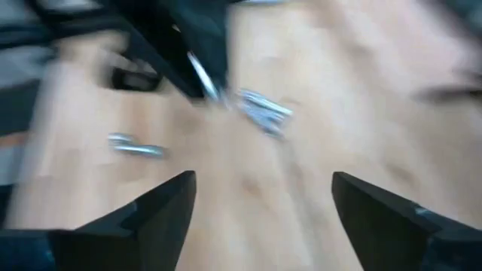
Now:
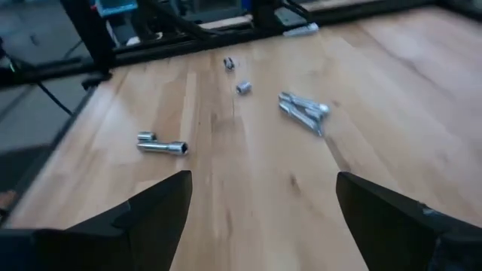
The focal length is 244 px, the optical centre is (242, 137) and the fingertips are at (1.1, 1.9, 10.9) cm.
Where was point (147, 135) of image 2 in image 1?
[120, 139]
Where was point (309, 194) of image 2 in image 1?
[263, 194]
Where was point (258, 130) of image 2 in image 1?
[220, 132]
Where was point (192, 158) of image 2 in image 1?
[165, 161]
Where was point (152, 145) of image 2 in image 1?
[127, 148]
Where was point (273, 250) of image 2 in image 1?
[235, 250]
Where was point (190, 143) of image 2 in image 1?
[162, 146]
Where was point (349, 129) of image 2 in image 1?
[304, 131]
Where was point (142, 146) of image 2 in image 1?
[119, 148]
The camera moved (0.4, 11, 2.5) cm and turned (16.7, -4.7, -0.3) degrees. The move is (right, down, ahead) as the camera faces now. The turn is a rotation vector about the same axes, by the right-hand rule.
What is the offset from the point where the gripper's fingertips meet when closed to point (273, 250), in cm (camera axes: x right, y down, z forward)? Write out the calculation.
Same point in image 1: (235, 250)
Lens distortion: small
Corrected for the turn = (235, 250) rotated by (-16.7, 4.7, 0.3) degrees = (255, 353)
Disparity in y = 353 - 250 = 103 px
Pixels from centre = 353 - 137 = 216 px
Depth = (focal length * move down - pixels from centre * move ahead) / disparity = (244 * 11 - 216 * 2.5) / 103 = (2684 - 540) / 103 = 2144 / 103 = 20.8 cm
Right of the camera = (x - centre x) * depth / focal length = (273 - 242) * 20.8 / 244 = 2.6 cm
Down from the camera = (y - centre y) * depth / focal length = (250 - 137) * 20.8 / 244 = 9.6 cm
Offset = (right, down, depth) - fingertips = (2.6, 9.6, 20.8) - (1.1, 1.9, 10.9) = (1.5, 7.7, 9.9) cm
Between the fingers? no
